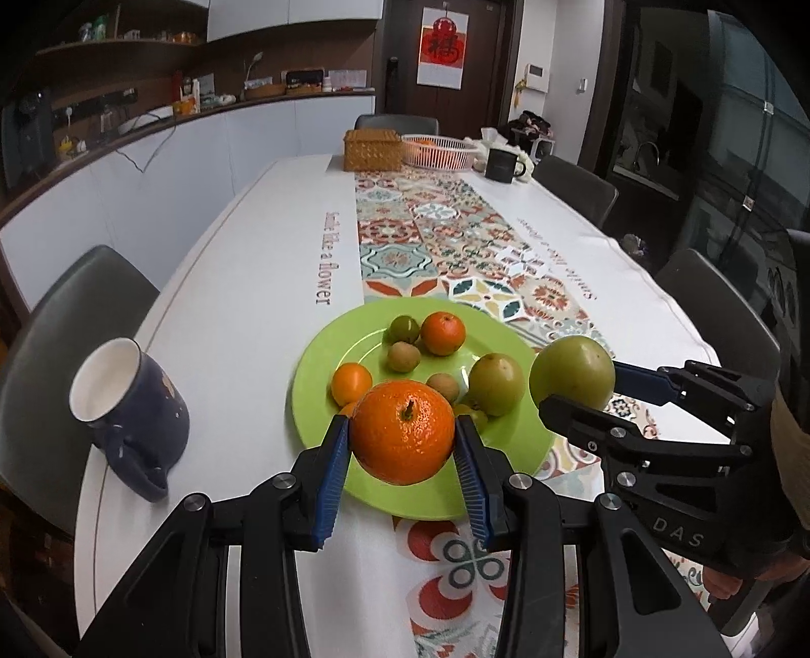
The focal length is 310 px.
In which direction, leftward or rightward from the camera, would a sideways sweep of the black mug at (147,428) bring it into contact with the big mandarin at (403,425)?
=> rightward
If a robot asked for the item further right, in the camera's view, chose wrongly, which did it take, the black mug or the big mandarin at (403,425)?
=> the black mug
For an observer way out past the big mandarin at (403,425) and the black mug, facing the camera, which would be the background object, the big mandarin at (403,425) or the black mug?
=> the big mandarin
